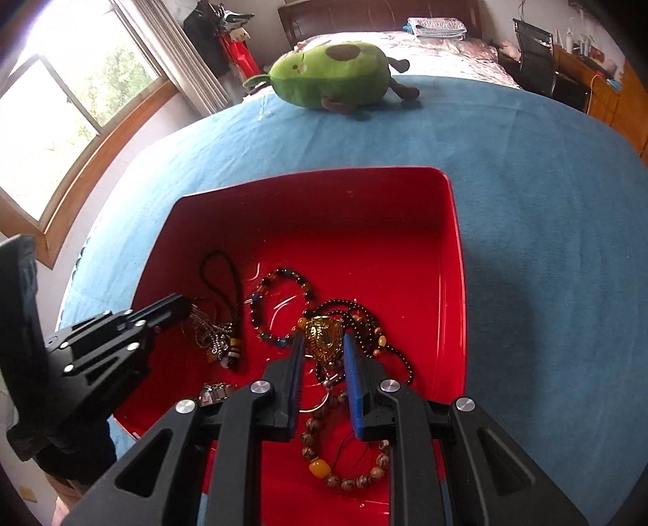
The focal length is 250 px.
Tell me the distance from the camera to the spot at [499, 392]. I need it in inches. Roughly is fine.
The camera's distance to the spot at [499, 392] comes out to 5 inches.

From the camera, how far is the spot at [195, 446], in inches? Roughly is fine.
Along the camera's viewing axis, the spot at [195, 446] is 2 inches out.

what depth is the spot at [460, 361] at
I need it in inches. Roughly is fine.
The camera depth at the spot at [460, 361] is 4 inches.

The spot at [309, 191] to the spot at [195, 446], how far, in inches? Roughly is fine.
The 3D distance between the spot at [309, 191] and the spot at [195, 446] comes to 7 inches.

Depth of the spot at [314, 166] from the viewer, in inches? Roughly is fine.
From the viewpoint of this photo, the spot at [314, 166] is 11 inches away.

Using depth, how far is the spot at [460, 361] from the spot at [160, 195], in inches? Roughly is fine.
Going straight from the spot at [460, 361] to the spot at [160, 195] covers 20 inches.

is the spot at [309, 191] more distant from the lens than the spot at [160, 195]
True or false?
False

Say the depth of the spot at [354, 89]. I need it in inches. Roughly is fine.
From the lens, the spot at [354, 89] is about 10 inches away.

